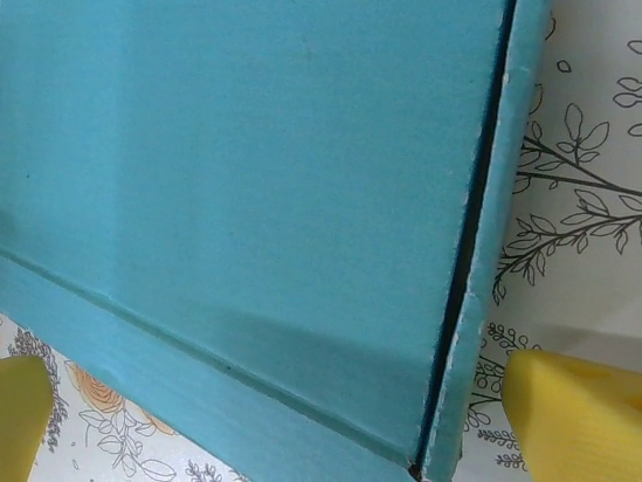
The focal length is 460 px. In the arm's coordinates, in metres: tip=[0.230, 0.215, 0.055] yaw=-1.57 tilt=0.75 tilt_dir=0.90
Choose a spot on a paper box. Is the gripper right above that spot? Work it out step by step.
Paper box: pixel (259, 119)
Where the gripper would land: (311, 355)
Error right in the picture ≈ -0.012 m
Error up in the picture ≈ 0.055 m
Picture right, in the arm's axes = (cos(yaw), sin(yaw)) = (cos(-1.57), sin(-1.57)) = (0.001, -1.000)
Picture up, in the arm's axes = (-sin(yaw), cos(yaw)) = (1.000, 0.001)
Move = error right · picture right + error up · picture up = -0.012 · (0.001, -1.000) + 0.055 · (1.000, 0.001) = (0.055, 0.012) m
Target = tip + move = (0.230, 0.215) + (0.055, 0.012) = (0.285, 0.227) m
Length of the move = √(0.055² + 0.012²) = 0.056 m
Lined up (within 0.02 m)? 0.056 ≥ 0.02, so no
